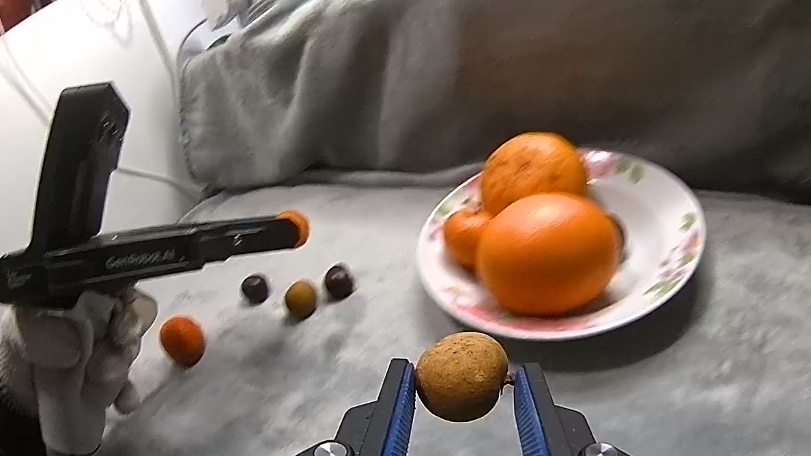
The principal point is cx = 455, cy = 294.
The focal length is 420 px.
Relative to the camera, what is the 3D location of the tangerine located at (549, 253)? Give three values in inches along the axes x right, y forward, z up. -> (1.7, 7.7, 0.2)
